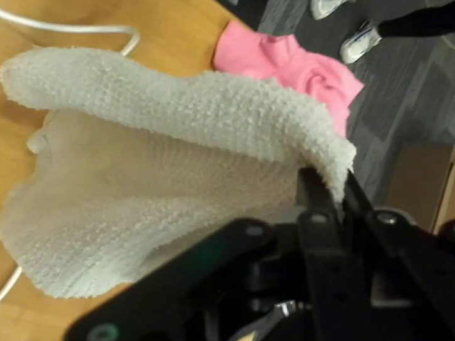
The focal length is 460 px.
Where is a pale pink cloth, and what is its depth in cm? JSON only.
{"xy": [254, 54], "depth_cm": 53.8}
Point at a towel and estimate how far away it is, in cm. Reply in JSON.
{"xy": [198, 166], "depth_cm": 19.4}
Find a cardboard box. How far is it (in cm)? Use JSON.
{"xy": [440, 183], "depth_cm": 194.6}
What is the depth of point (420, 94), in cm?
214.7
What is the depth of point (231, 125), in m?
0.173
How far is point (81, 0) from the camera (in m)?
0.436
